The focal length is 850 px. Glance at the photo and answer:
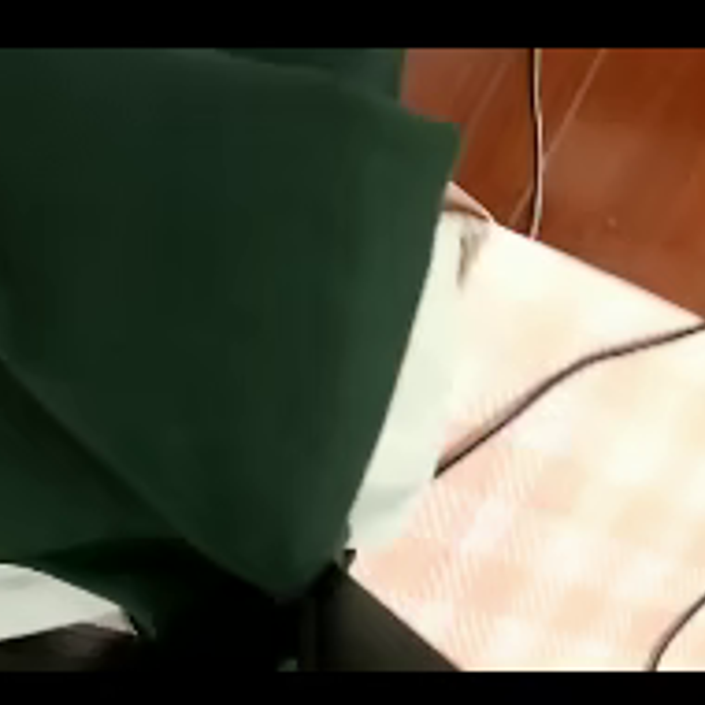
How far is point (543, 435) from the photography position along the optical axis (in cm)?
49.7

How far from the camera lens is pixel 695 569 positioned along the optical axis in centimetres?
59.6

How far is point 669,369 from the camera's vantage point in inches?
20.65

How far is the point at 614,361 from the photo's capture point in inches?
19.82

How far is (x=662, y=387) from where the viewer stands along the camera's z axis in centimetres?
52.7

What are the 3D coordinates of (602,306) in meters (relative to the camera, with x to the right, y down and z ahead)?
(0.138, -0.025, 0.488)

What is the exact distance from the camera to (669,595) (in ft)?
1.946

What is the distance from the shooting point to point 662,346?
0.515 meters

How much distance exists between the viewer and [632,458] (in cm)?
53.5

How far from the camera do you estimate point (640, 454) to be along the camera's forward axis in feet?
1.763

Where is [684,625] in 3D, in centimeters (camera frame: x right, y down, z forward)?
(23.2, 19.2, 61.1)
